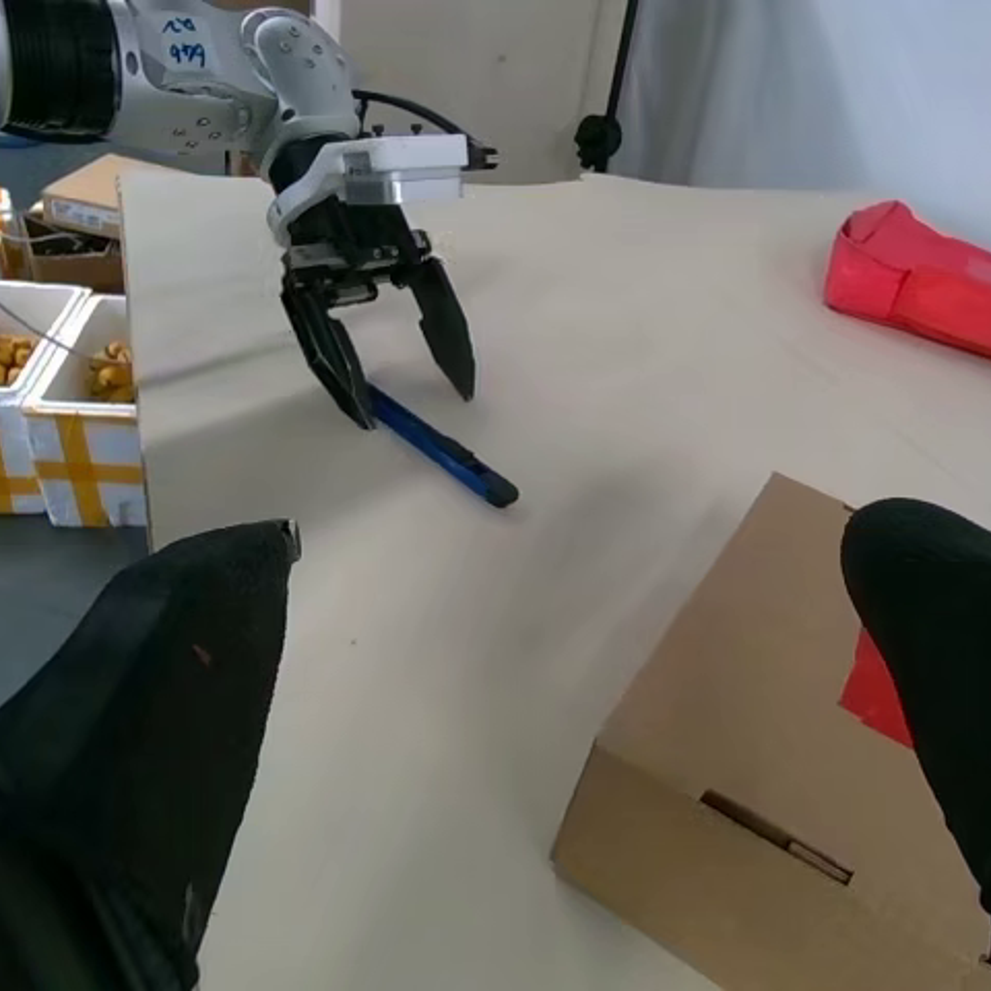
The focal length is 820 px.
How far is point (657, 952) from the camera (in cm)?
21.6
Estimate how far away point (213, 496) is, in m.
0.336
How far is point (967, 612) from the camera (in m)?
0.076
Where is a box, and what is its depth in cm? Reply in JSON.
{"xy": [746, 824], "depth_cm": 18.8}
